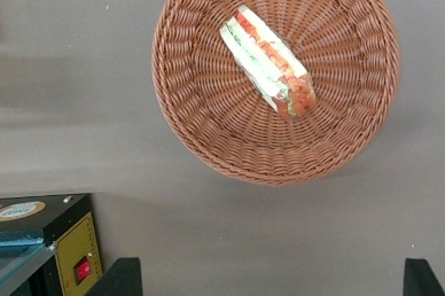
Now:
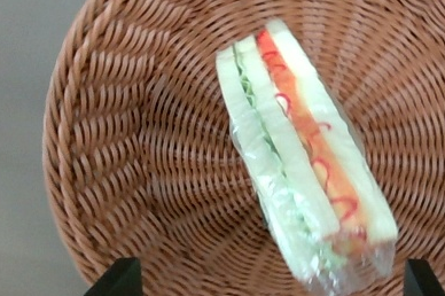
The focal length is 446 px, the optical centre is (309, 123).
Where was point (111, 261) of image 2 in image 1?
[200, 140]
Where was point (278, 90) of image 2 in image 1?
[249, 35]
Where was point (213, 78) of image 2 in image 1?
[221, 42]
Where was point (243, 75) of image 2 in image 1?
[233, 34]
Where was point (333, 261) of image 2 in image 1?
[284, 87]
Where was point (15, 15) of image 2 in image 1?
[118, 42]
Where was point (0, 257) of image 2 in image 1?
[143, 167]
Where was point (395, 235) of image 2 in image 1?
[306, 73]
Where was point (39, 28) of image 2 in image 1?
[131, 44]
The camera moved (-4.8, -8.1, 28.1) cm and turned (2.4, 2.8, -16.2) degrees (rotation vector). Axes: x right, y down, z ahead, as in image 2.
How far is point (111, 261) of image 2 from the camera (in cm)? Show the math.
Same point in image 1: (200, 140)
Lens distortion: small
With the camera's turn undone = (200, 140) rotated by (-2.4, -2.8, 16.2) degrees = (174, 124)
Parallax in y = 124 - 261 = -137 px
Pixels from centre = 124 - 123 = 1 px
Depth = (focal length * move down - pixels from centre * move ahead) / parallax = (446 * (-8.1) - 1 * 28.1) / (-137) = (-3612.6 - 28.1) / (-137) = -3640.7 / (-137) = 26.6 cm
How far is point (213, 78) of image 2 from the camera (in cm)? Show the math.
Same point in image 1: (221, 42)
Lens distortion: small
With the camera's turn undone = (221, 42) rotated by (-2.4, -2.8, 16.2) degrees = (223, 36)
Parallax in y = 36 - 78 = -42 px
Pixels from centre = 36 - 123 = -87 px
Depth = (focal length * move down - pixels from centre * move ahead) / parallax = (446 * (-8.1) - (-87) * 28.1) / (-42) = (-3612.6 - (-2444.7)) / (-42) = -1167.9 / (-42) = 27.8 cm
